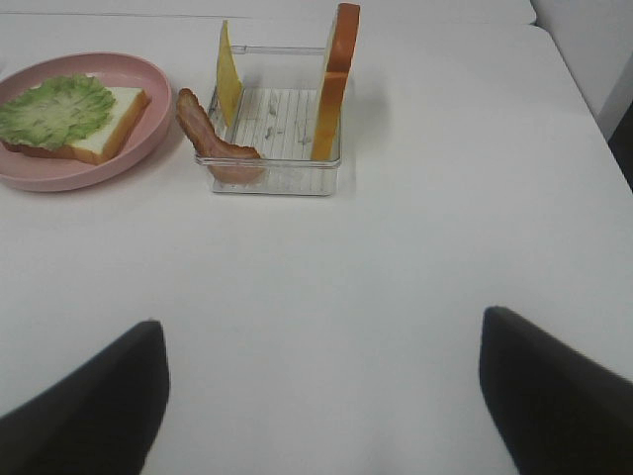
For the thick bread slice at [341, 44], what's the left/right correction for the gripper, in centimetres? 2.9 centimeters right
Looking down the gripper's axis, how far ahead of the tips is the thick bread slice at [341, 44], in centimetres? 34.8 centimeters
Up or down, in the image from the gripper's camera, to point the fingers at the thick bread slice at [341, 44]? Up
